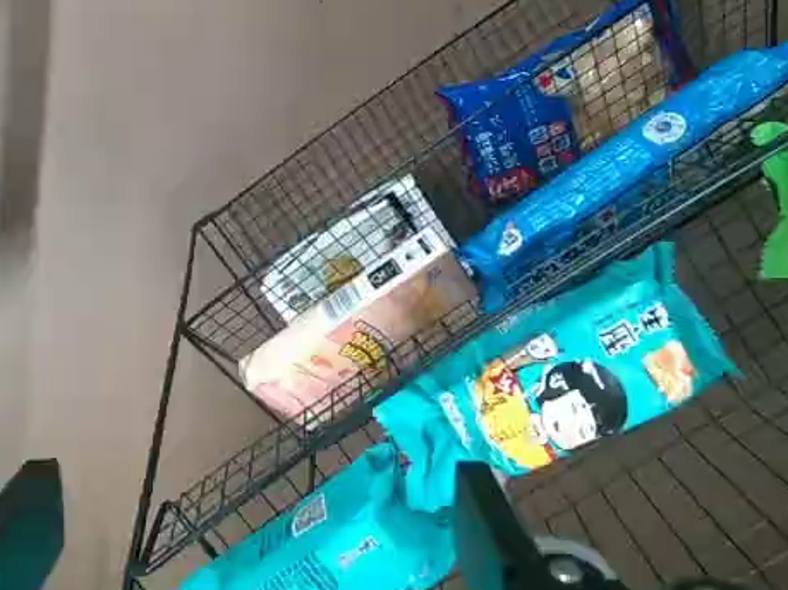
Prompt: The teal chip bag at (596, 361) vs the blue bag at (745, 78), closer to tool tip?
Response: My pick is the teal chip bag.

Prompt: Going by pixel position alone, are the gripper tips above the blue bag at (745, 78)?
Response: No.

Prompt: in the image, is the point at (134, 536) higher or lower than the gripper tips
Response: The point at (134, 536) is lower in the image.

